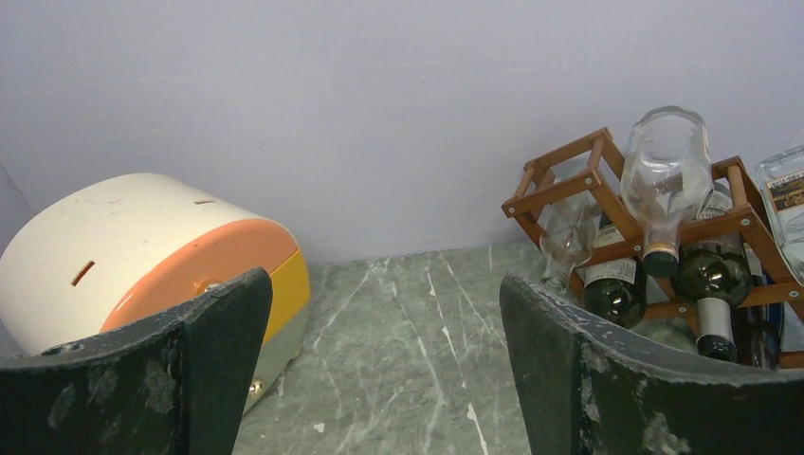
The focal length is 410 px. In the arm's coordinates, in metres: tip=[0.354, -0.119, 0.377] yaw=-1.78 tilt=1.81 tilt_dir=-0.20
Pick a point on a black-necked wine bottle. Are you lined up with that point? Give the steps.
Black-necked wine bottle: pixel (615, 299)
Going straight down, the gripper lands: below the picture
Offset right in the picture ≈ 0.274 m
Offset up in the picture ≈ 0.239 m
Picture right, in the arm's axes = (cos(yaw), sin(yaw)) = (cos(-1.78), sin(-1.78)) = (-0.208, -0.978)
Picture up, in the arm's axes = (-sin(yaw), cos(yaw)) = (0.978, -0.208)
Move = offset right × picture right + offset up × picture up = 0.274 × (-0.208, -0.978) + 0.239 × (0.978, -0.208) = (0.177, -0.318) m
Target = tip + move = (0.354, -0.119) + (0.177, -0.318) = (0.531, -0.437) m
Distance to move = √(0.177² + (-0.318)²) = 0.364 m
Lined up (within 0.02 m)? 0.364 ≥ 0.02, so no
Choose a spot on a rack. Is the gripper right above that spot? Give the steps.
Rack: pixel (743, 220)
Going straight down, the gripper lands: below the picture
Offset right in the picture ≈ 0.359 m
Offset up in the picture ≈ 0.231 m
Picture right, in the arm's axes = (cos(yaw), sin(yaw)) = (cos(-1.78), sin(-1.78)) = (-0.208, -0.978)
Picture up, in the arm's axes = (-sin(yaw), cos(yaw)) = (0.978, -0.208)
Move = offset right × picture right + offset up × picture up = 0.359 × (-0.208, -0.978) + 0.231 × (0.978, -0.208) = (0.151, -0.399) m
Target = tip + move = (0.354, -0.119) + (0.151, -0.399) = (0.505, -0.518) m
Distance to move = √(0.151² + (-0.399)²) = 0.427 m
Lined up (within 0.02 m)? 0.427 ≥ 0.02, so no
